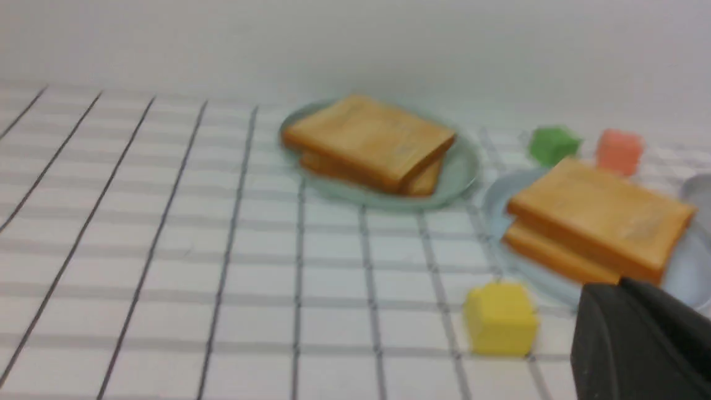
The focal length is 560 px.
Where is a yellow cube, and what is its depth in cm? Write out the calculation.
Location: (502, 321)
Edges: (464, 317), (538, 320)
Span in the image = √((538 - 464)² + (320 - 317)²) = 74 px
Real span ≈ 4.3 cm
Distance = focal length × real span / span in the image = 560 × 4.3 / 74 = 32.5 cm
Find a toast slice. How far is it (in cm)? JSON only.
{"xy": [617, 222], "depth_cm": 42.5}
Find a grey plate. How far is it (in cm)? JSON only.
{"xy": [691, 275], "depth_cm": 41.9}
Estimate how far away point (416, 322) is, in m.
0.336
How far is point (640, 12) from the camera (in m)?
0.585
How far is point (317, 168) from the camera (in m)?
0.458
